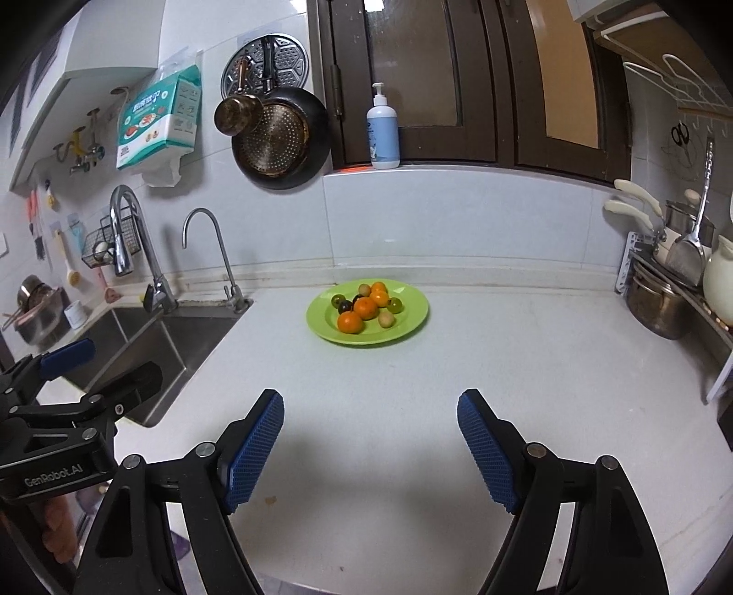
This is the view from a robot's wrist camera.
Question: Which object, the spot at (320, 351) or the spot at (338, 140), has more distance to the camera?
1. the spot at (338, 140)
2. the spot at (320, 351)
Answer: 1. the spot at (338, 140)

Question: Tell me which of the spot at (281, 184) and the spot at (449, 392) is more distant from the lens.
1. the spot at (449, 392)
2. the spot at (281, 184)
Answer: 2. the spot at (281, 184)

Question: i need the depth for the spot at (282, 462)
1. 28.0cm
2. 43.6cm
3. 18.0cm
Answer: 1. 28.0cm

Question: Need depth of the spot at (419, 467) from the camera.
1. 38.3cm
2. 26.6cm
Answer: 2. 26.6cm

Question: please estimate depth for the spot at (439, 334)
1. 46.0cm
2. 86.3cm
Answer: 1. 46.0cm

